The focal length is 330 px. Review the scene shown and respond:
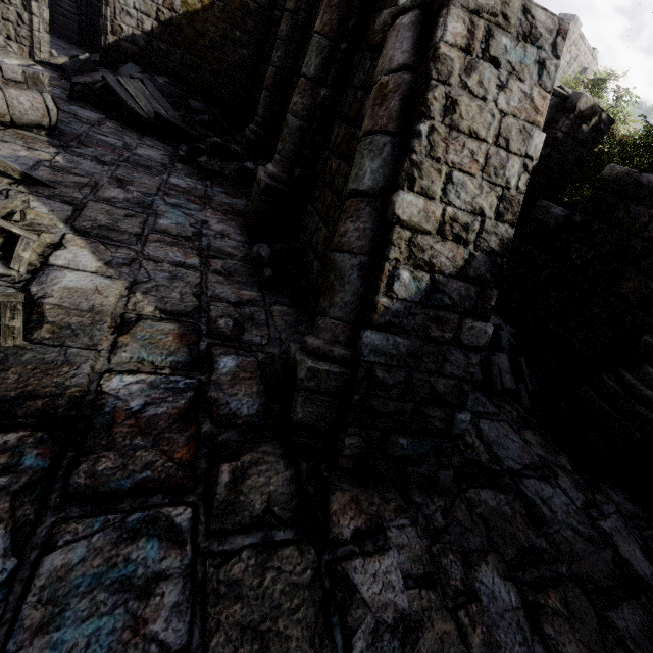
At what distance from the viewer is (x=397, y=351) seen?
10.4 ft

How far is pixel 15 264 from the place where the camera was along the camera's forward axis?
361 cm

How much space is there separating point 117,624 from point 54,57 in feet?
58.0

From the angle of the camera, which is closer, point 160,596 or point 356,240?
point 160,596

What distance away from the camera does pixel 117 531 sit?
2205 mm

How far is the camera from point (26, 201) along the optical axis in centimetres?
385

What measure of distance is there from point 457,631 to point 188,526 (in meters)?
2.23

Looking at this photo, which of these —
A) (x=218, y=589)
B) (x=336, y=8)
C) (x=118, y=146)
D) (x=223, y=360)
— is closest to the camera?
(x=218, y=589)

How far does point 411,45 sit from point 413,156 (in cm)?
122

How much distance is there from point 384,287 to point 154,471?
2490mm

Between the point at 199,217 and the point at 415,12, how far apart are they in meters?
5.05

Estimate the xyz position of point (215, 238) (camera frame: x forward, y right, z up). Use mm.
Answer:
(6297, -2135, 1702)

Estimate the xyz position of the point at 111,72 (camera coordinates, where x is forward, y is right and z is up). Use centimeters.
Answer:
(1176, -773, 913)

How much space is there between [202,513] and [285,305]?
3368 millimetres

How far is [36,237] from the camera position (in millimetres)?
3830

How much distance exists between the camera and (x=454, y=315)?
3297 mm

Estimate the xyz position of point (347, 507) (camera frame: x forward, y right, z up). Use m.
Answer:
(2.98, 0.19, -1.66)

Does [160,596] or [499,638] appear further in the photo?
[499,638]

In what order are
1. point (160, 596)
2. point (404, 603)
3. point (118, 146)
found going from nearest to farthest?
point (160, 596) < point (404, 603) < point (118, 146)

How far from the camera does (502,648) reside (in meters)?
2.58

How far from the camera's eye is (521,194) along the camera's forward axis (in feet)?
10.8

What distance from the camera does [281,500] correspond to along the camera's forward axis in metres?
2.80

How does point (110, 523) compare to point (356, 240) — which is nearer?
point (110, 523)
